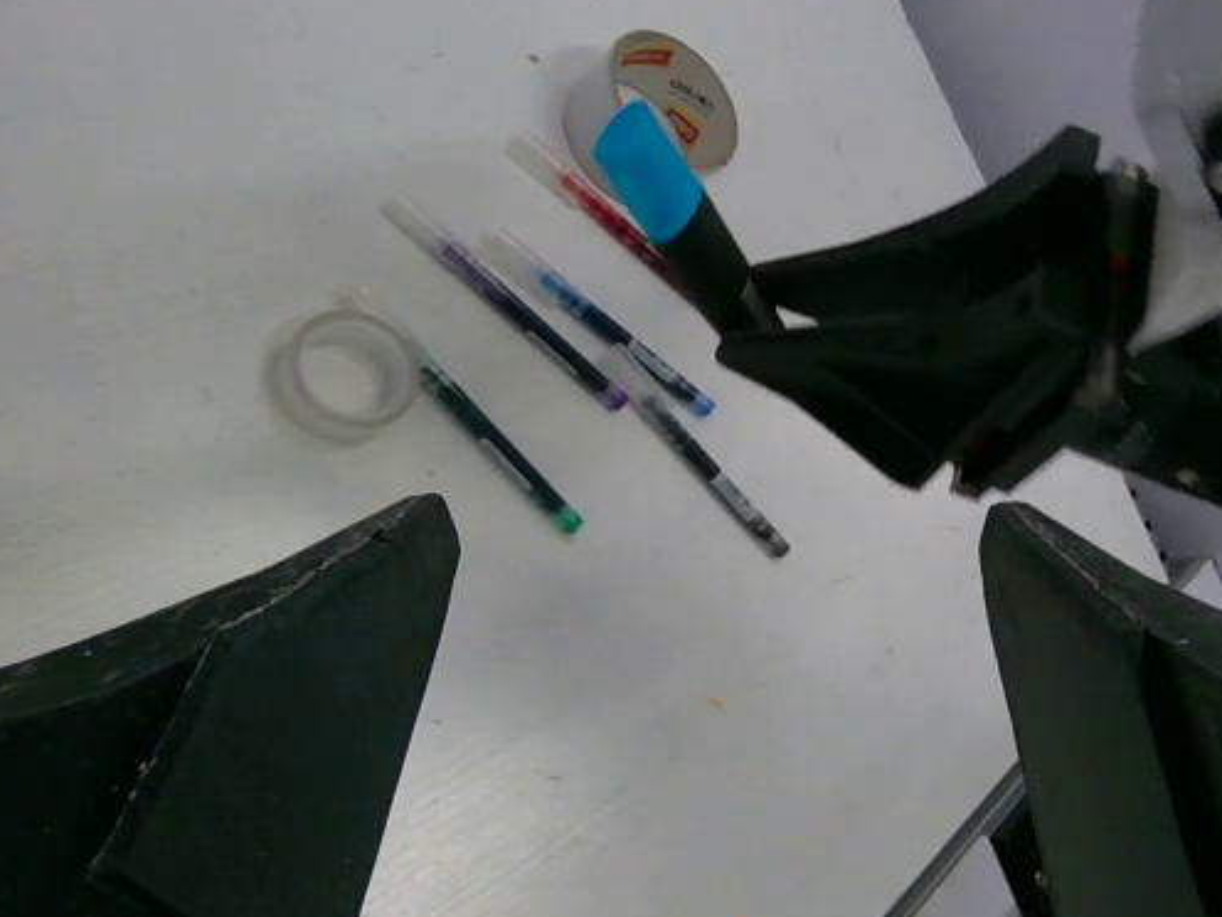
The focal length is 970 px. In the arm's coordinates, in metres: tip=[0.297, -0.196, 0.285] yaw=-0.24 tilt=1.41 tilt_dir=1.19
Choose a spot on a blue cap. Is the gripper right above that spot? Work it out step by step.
Blue cap: pixel (636, 154)
Spot straight below the gripper: (242, 725)
Error right in the image ≈ 0.019 m
Error up in the image ≈ 0.125 m
Image right, in the arm's axes = (cos(yaw), sin(yaw)) = (cos(-0.24), sin(-0.24)) = (0.971, -0.238)
Image up, in the arm's axes = (-sin(yaw), cos(yaw)) = (0.238, 0.971)
Move = error right · image right + error up · image up = 0.019 · (0.971, -0.238) + 0.125 · (0.238, 0.971) = (0.048, 0.117) m
Goal = tip + move = (0.297, -0.196) + (0.048, 0.117) = (0.345, -0.079) m
Length of the move = √(0.048² + 0.117²) = 0.126 m
Lined up (within 0.02 m)? 0.126 ≥ 0.02, so no
